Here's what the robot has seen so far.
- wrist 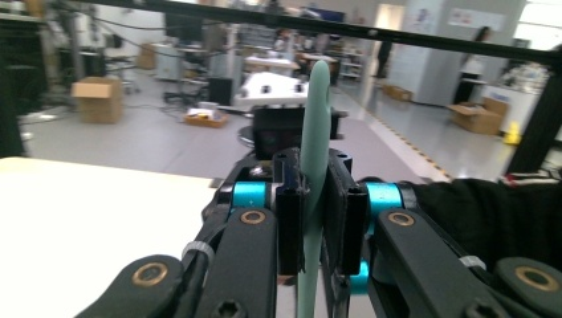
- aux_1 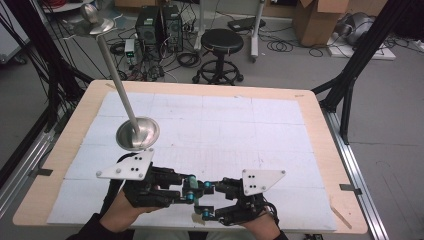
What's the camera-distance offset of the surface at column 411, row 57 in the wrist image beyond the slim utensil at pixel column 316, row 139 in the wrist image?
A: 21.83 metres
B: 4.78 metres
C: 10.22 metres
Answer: B
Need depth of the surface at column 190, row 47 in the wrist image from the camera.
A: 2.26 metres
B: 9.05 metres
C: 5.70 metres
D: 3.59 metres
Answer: D
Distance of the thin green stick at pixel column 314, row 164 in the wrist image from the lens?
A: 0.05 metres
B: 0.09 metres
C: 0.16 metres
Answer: B
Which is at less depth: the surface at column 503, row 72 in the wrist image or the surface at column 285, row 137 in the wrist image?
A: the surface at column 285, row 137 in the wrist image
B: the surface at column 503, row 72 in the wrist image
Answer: A
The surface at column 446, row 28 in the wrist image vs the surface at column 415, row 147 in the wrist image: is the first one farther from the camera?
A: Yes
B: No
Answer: A
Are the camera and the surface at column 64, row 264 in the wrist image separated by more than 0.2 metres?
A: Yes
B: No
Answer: A
